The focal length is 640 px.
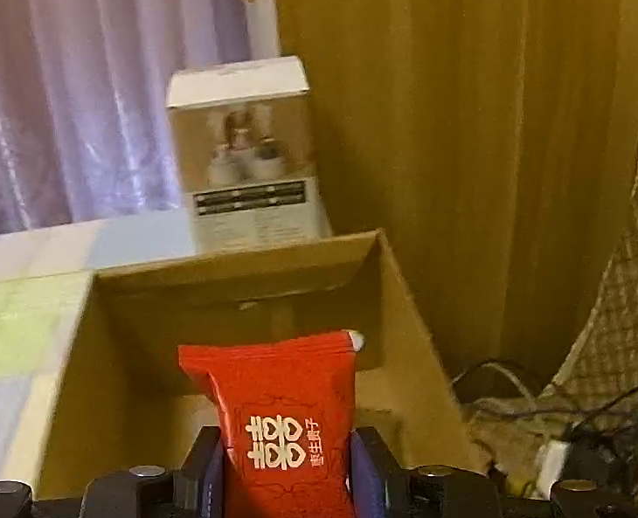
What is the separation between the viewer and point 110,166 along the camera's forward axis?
152.7 cm

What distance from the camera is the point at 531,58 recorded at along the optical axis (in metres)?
0.727

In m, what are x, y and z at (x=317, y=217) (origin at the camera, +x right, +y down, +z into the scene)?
(-0.001, -0.039, 0.629)

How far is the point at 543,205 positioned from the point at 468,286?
0.154m

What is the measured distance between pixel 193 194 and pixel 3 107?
1.061m

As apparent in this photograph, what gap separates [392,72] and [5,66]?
105.5 cm

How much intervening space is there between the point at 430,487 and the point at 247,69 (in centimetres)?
56.6

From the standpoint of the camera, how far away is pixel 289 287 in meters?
0.453

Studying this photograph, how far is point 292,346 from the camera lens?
14.5 cm

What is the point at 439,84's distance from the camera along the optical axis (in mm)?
727

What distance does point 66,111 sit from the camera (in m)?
1.440

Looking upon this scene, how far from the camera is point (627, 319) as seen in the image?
2.535 ft

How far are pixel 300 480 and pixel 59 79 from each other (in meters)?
1.475

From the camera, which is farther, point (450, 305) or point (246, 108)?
point (450, 305)

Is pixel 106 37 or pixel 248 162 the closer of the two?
pixel 248 162

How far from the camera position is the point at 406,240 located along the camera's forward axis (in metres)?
0.837

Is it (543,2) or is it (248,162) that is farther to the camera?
(543,2)

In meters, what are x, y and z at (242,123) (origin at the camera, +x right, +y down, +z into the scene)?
(-0.067, -0.120, 0.568)

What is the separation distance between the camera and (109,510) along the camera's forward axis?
0.266 ft

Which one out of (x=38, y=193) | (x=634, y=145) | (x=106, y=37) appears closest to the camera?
(x=634, y=145)

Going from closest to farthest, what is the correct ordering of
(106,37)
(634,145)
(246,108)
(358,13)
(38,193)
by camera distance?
(246,108) < (358,13) < (634,145) < (106,37) < (38,193)

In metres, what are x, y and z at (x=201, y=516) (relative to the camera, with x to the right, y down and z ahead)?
(-0.018, 0.039, 0.094)

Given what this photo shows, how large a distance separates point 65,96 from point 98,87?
0.084 metres
